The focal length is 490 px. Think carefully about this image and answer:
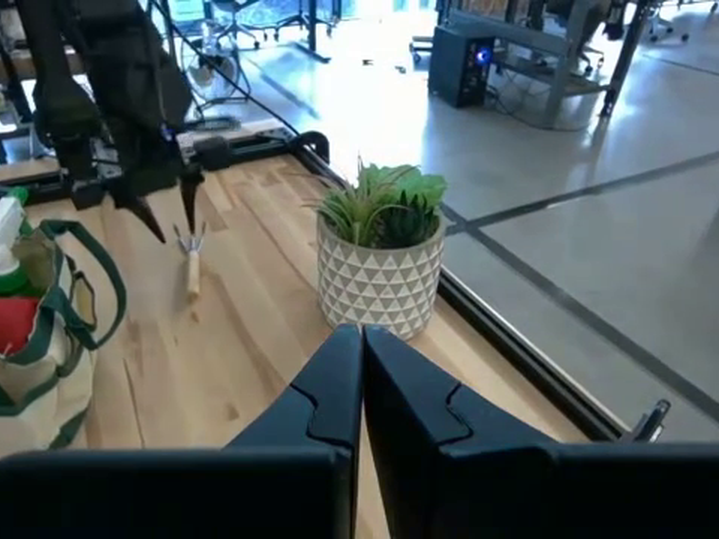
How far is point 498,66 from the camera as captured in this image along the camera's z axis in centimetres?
349.7

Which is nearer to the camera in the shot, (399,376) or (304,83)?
(399,376)

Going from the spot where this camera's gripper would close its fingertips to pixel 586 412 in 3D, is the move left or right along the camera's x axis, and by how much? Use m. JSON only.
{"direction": "right", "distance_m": 0.202}

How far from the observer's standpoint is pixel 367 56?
4.57m

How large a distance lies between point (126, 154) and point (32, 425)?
0.26m

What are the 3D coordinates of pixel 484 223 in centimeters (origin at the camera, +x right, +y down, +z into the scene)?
(58.7, -21.8, 235.8)

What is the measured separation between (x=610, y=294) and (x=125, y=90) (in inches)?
78.16

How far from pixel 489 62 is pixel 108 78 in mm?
3459

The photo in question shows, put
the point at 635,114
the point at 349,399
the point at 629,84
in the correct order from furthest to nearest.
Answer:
the point at 629,84 > the point at 635,114 > the point at 349,399

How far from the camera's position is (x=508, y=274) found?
6.755 feet

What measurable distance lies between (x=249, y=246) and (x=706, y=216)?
8.632ft

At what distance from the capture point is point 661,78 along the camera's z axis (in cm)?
429.8

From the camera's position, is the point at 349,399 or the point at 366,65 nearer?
the point at 349,399

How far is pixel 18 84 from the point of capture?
4.557 ft

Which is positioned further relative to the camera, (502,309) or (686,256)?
(686,256)

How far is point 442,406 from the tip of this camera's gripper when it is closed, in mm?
42

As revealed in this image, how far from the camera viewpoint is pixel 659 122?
351.0cm

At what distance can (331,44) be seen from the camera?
15.910 feet

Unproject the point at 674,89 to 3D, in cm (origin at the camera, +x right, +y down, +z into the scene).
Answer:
(254.0, -146.1, 409.0)

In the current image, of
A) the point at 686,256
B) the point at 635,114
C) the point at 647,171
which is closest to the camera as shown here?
the point at 686,256

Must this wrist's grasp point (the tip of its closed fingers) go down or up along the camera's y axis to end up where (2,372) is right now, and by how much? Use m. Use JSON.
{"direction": "down", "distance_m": 0.055}

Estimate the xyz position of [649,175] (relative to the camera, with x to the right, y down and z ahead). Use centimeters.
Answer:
(161.6, -52.6, 283.2)

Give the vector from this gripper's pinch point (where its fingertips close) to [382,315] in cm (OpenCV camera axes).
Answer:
(2.0, 2.8, 38.6)

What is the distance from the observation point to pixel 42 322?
1.108 ft

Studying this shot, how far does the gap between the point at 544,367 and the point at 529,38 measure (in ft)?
10.78

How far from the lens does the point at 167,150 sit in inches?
18.65

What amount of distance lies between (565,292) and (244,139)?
1.52 meters
